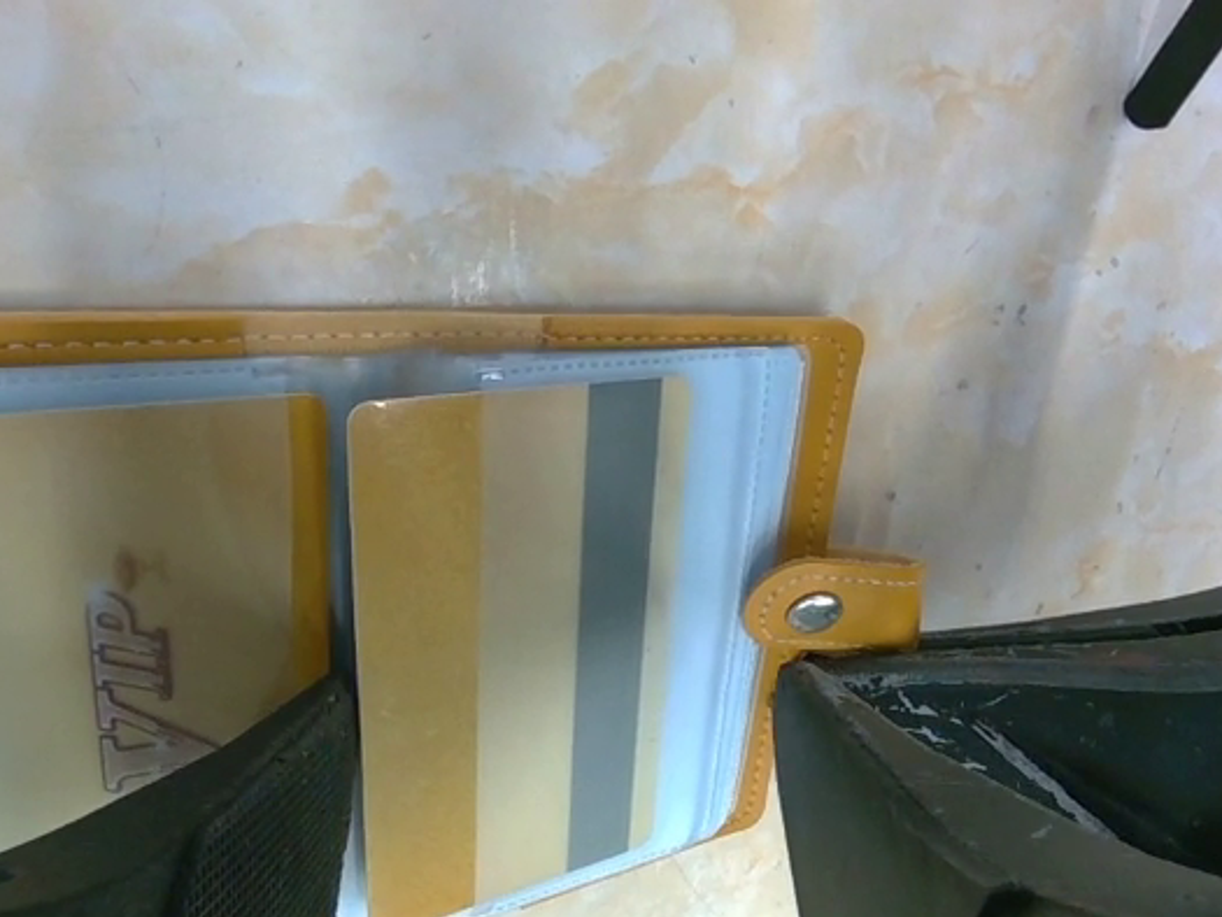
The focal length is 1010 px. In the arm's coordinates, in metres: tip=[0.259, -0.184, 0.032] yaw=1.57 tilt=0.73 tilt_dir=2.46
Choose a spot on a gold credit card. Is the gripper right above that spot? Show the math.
Gold credit card: at (515, 487)
Spot straight below the gripper: (541, 666)
Error right in the picture ≈ -0.004 m
Error up in the picture ≈ 0.030 m
Picture right, in the arm's axes = (cos(yaw), sin(yaw)) = (cos(1.57), sin(1.57)) = (0.001, 1.000)
Picture up, in the arm's axes = (-sin(yaw), cos(yaw)) = (-1.000, 0.001)
Move = error right · picture right + error up · picture up = -0.004 · (0.001, 1.000) + 0.030 · (-1.000, 0.001) = (-0.030, -0.004) m
Goal = tip + move = (0.259, -0.184) + (-0.030, -0.004) = (0.229, -0.188) m
Length of the move = √((-0.030)² + (-0.004)²) = 0.030 m
Lined up (within 0.02 m)? 0.030 ≥ 0.02, so no
